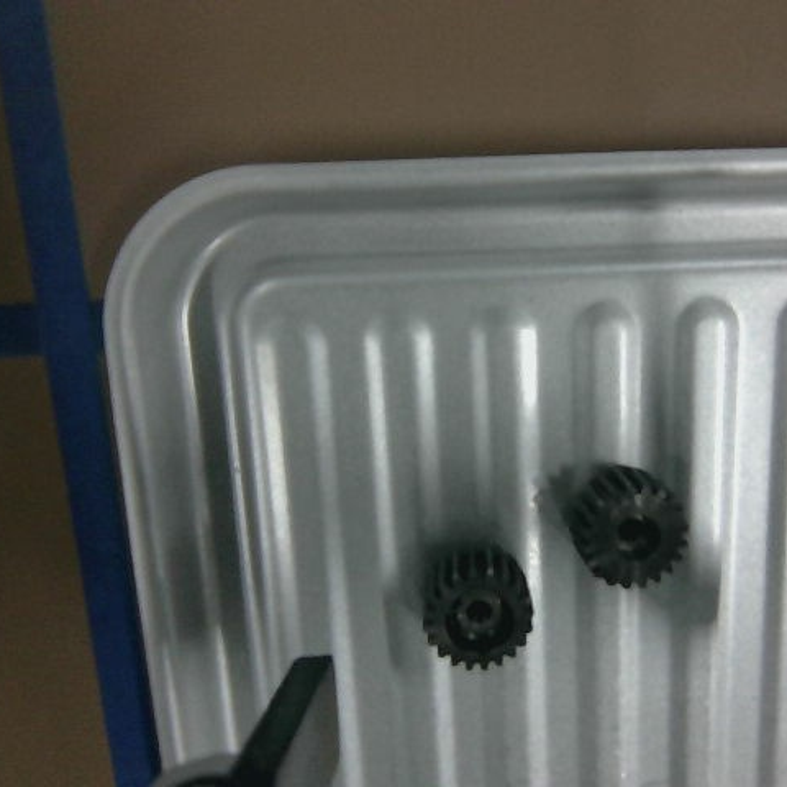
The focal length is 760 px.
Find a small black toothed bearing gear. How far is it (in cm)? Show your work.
Pixel: (476, 599)
Endpoints: (477, 546), (477, 664)
Apparent span = 664 - 546 = 118 px
Actual span ≈ 2.3 cm
Depth = focal length · actual span / apparent span = 760 · 2.3 / 118 = 14.8 cm
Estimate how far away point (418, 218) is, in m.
0.15
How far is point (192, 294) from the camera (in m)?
0.15
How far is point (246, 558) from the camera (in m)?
0.16
